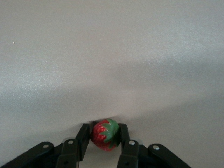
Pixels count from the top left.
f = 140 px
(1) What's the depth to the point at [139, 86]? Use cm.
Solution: 15.5 cm
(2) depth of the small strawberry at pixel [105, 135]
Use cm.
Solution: 13.6 cm
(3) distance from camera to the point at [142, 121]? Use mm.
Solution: 157 mm
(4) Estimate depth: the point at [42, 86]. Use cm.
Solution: 15.5 cm
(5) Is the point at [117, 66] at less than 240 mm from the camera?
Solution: yes
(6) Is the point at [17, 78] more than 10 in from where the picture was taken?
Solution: no
